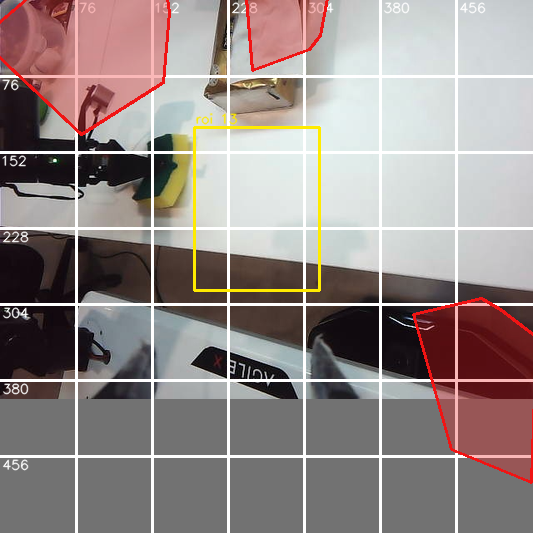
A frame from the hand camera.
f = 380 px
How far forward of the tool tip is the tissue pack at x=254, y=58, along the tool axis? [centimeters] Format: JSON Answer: {"result_cm": 36.6}
